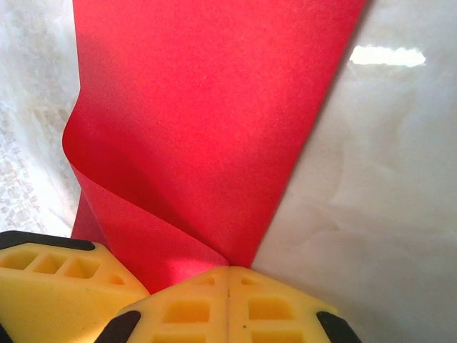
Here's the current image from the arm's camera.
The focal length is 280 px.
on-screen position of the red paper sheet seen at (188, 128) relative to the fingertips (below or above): above
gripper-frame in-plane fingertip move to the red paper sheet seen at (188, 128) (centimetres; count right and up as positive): -1.2, 4.9
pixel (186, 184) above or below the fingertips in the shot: above
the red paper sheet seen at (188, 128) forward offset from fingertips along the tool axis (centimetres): 0.8
